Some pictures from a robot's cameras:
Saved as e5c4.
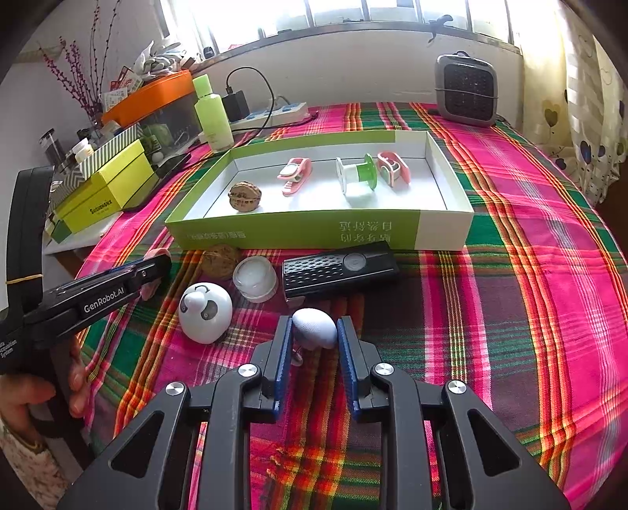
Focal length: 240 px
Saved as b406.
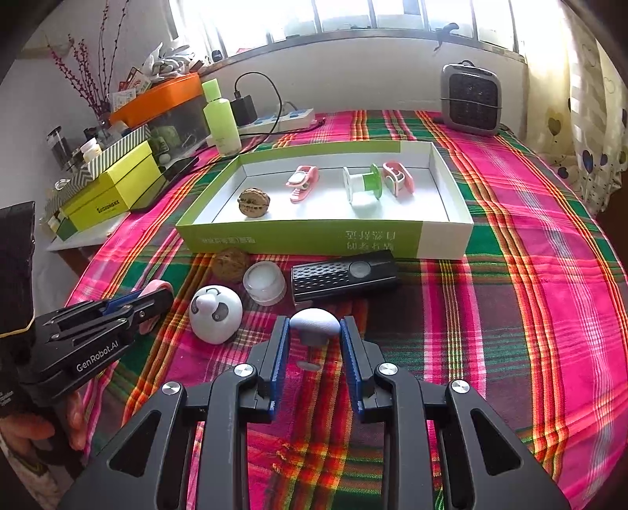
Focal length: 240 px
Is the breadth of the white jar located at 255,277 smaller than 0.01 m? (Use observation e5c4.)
Nope
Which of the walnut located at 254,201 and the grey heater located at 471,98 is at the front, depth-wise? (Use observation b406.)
The walnut
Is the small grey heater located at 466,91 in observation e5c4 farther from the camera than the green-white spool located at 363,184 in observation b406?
Yep
